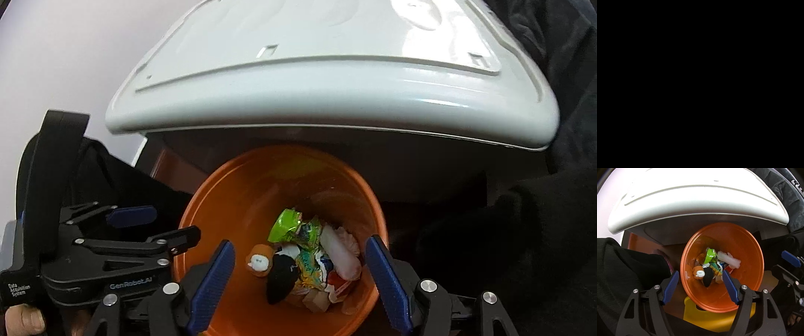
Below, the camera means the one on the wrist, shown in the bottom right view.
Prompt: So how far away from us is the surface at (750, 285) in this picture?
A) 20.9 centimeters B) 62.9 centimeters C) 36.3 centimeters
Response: A

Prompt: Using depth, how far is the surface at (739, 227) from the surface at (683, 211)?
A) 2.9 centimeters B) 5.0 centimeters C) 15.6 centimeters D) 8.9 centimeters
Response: C

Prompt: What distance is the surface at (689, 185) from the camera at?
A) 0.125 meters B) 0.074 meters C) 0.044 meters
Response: A

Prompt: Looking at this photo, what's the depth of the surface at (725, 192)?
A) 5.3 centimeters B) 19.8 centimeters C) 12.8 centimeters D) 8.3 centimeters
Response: C

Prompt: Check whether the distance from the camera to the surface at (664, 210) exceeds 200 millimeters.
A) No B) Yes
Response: A

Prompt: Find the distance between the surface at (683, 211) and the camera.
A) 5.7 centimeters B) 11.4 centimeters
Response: B

